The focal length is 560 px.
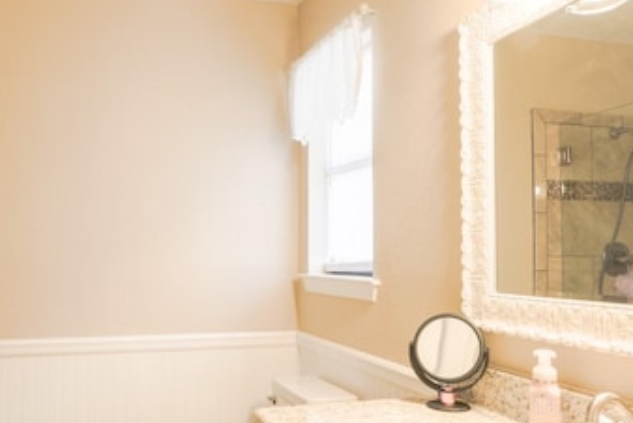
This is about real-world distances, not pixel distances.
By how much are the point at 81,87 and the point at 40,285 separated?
850mm

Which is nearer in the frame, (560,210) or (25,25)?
(560,210)

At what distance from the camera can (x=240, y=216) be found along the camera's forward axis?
99.0 inches

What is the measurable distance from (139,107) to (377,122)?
1.05 meters

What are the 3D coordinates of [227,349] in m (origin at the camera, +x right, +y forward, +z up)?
(-0.40, 2.44, -0.62)

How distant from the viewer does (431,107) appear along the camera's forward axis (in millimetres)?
1710

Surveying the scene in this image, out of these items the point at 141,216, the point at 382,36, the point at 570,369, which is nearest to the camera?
the point at 570,369

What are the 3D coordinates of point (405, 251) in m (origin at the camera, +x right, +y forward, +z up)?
(0.27, 1.82, -0.13)

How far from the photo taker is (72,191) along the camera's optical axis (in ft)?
7.34

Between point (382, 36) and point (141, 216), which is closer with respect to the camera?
point (382, 36)

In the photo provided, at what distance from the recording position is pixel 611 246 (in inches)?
45.1

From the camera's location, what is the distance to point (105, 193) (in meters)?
2.29

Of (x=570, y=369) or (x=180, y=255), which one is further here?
(x=180, y=255)

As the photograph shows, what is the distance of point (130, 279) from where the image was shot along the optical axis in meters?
2.30

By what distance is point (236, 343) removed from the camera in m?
2.45

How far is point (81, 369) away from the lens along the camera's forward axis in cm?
219

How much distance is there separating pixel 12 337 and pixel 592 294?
6.63 feet

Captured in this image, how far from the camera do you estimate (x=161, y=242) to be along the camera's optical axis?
236 cm

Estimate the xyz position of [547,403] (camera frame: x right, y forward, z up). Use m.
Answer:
(0.44, 1.12, -0.37)

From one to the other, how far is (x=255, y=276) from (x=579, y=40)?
165 centimetres

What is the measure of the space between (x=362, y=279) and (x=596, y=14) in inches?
44.1

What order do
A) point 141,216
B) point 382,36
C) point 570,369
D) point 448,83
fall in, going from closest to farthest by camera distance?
point 570,369
point 448,83
point 382,36
point 141,216

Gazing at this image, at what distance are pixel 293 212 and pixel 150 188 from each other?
66 centimetres
